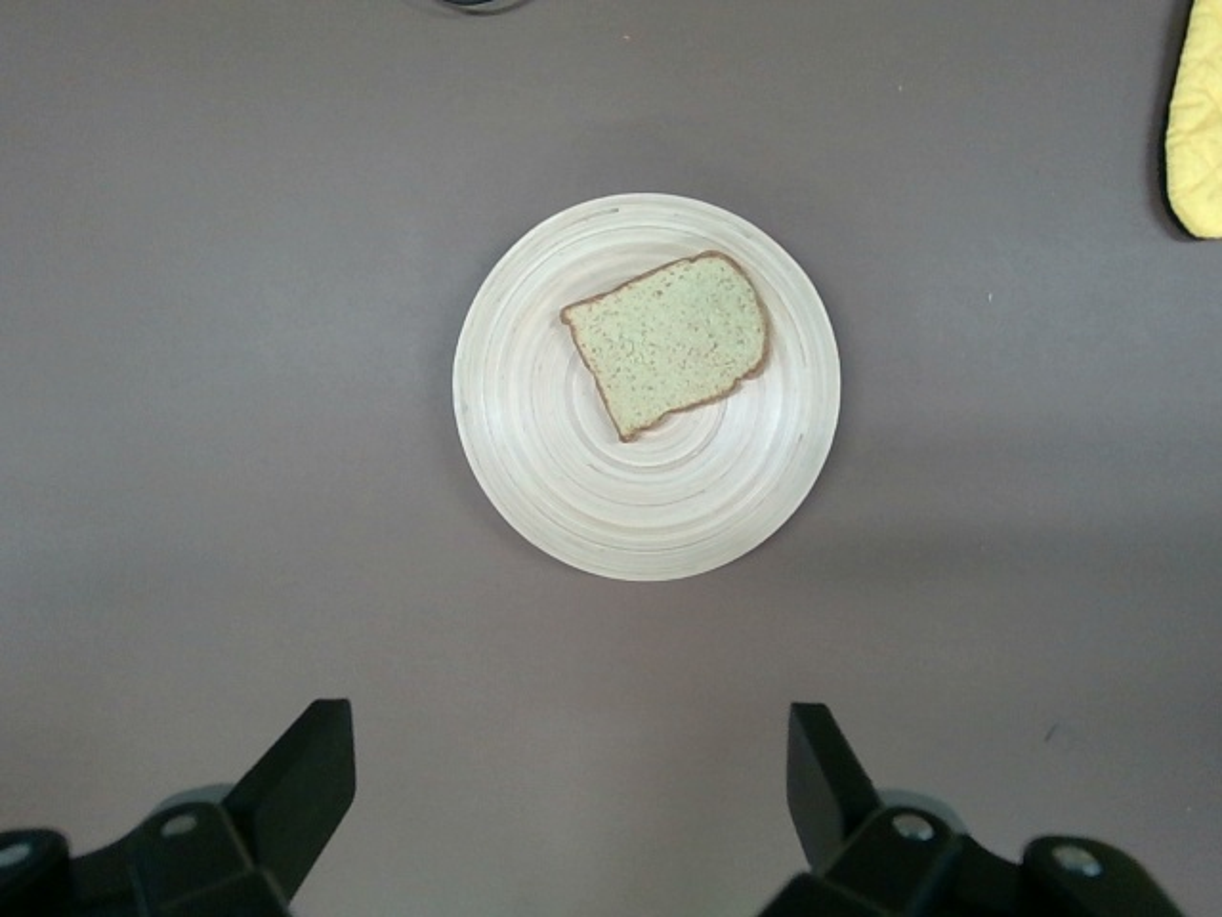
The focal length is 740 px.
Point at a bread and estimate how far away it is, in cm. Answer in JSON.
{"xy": [669, 342], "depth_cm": 58.0}
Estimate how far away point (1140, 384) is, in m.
0.597
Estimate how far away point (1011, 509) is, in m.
0.615
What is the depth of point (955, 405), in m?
0.608
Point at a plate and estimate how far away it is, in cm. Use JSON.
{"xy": [673, 505], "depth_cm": 61.1}
